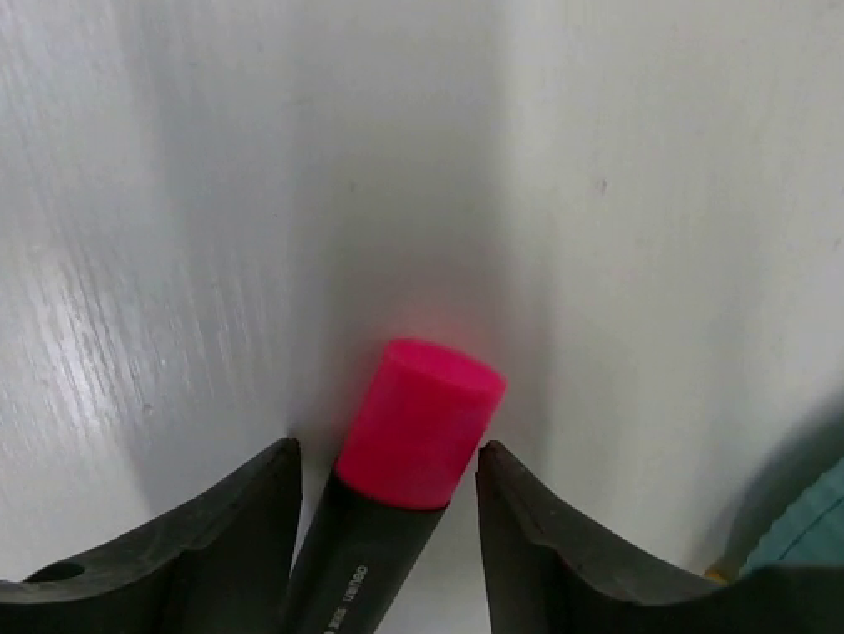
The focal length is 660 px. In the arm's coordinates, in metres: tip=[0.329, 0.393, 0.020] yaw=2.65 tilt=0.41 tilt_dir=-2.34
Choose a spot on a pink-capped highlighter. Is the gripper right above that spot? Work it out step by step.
Pink-capped highlighter: pixel (433, 398)
Where the gripper would land: (386, 452)
Offset right in the image ≈ 0.009 m
Offset up in the image ≈ 0.019 m
Image right, in the arm's axes = (cos(yaw), sin(yaw)) = (cos(2.65), sin(2.65)) = (-0.882, 0.472)
Image up, in the arm's axes = (-sin(yaw), cos(yaw)) = (-0.472, -0.882)
Move = offset right × image right + offset up × image up = 0.009 × (-0.882, 0.472) + 0.019 × (-0.472, -0.882) = (-0.017, -0.013) m
Target = tip + move = (0.329, 0.393) + (-0.017, -0.013) = (0.312, 0.380) m
Distance to move = √((-0.017)² + (-0.013)²) = 0.021 m
Lined up (within 0.02 m)? 0.021 ≥ 0.02, so no
